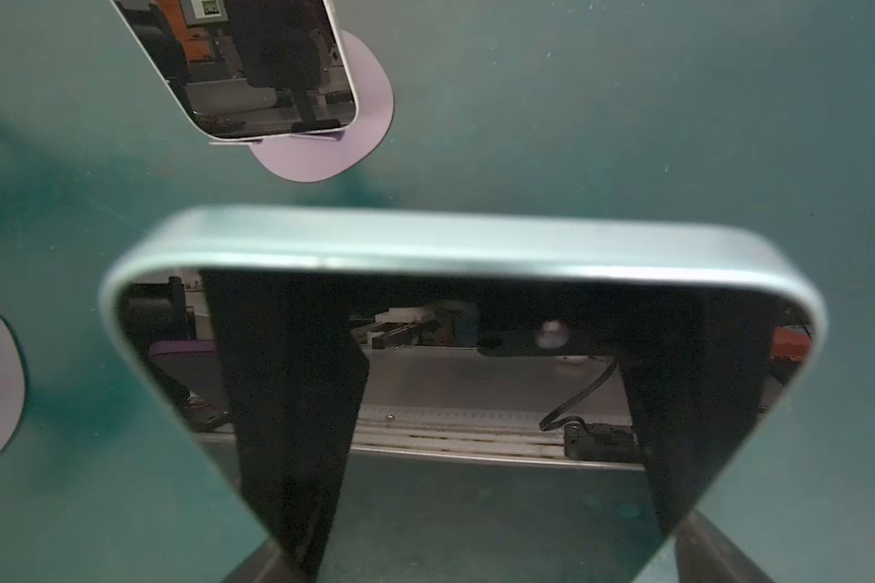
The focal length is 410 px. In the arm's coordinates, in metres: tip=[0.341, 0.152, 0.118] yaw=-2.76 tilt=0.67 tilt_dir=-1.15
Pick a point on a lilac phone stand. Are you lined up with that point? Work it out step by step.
Lilac phone stand: at (307, 159)
Where the gripper would land if it went straight down: (498, 462)
Error right in the image ≈ -0.102 m
Error up in the image ≈ 0.146 m
Image right, in the arm's axes = (cos(yaw), sin(yaw)) = (cos(-2.76), sin(-2.76)) = (-0.928, -0.372)
Image up, in the arm's axes = (-sin(yaw), cos(yaw)) = (0.372, -0.928)
Move = error right × image right + error up × image up = -0.102 × (-0.928, -0.372) + 0.146 × (0.372, -0.928) = (0.149, -0.098) m
Goal = tip + move = (0.341, 0.152) + (0.149, -0.098) = (0.490, 0.054) m
Distance to move = √(0.149² + (-0.098)²) = 0.178 m
Lined up (within 0.02 m)? 0.178 ≥ 0.02, so no
